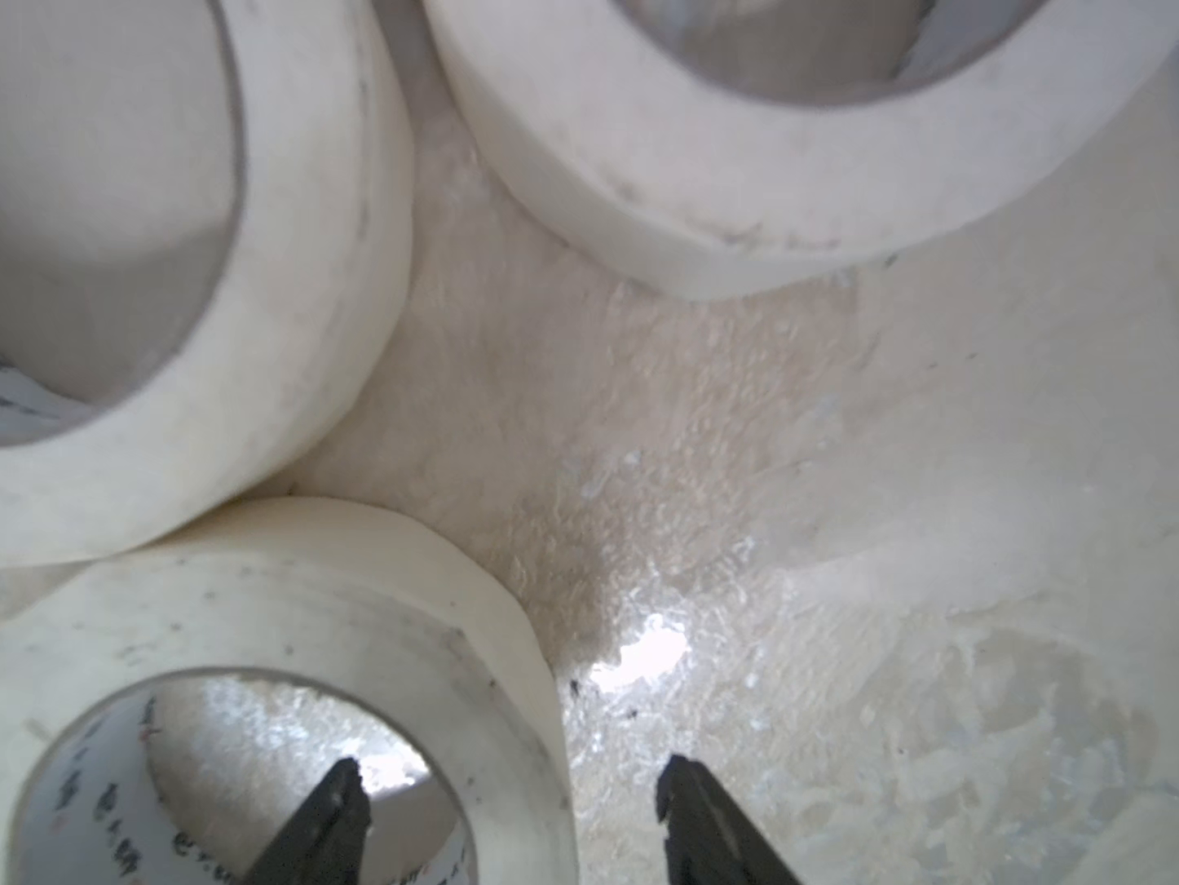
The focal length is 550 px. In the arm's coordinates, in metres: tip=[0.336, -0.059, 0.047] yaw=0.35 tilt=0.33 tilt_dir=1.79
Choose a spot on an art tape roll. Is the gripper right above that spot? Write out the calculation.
Art tape roll: at (52, 878)
Where the gripper would land: (523, 798)
Gap right in the image ≈ -0.085 m
Gap up in the image ≈ -0.016 m
Image right, in the arm's axes = (cos(yaw), sin(yaw)) = (cos(0.35), sin(0.35)) = (0.939, 0.343)
Image up, in the arm's axes = (-sin(yaw), cos(yaw)) = (-0.343, 0.939)
Move = gap right · image right + gap up · image up = -0.085 · (0.939, 0.343) + (-0.016) · (-0.343, 0.939) = (-0.074, -0.044) m
New position = tip + move = (0.336, -0.059) + (-0.074, -0.044) = (0.262, -0.103) m
Distance to move = √((-0.074)² + (-0.044)²) = 0.086 m
Lined up (within 0.02 m)? 0.086 ≥ 0.02, so no
